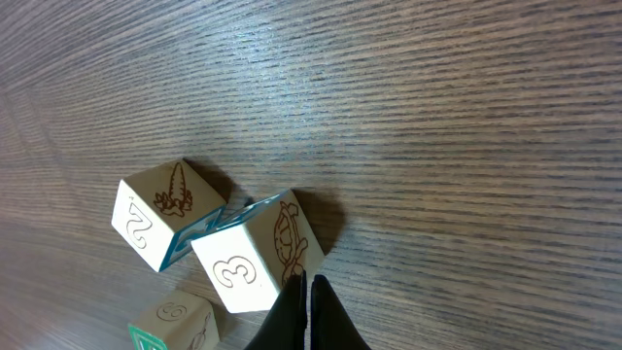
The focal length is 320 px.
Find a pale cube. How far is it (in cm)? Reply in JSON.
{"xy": [169, 207], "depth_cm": 11.8}
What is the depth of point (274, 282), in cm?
9.7
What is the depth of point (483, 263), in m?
0.09
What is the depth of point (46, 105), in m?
0.18
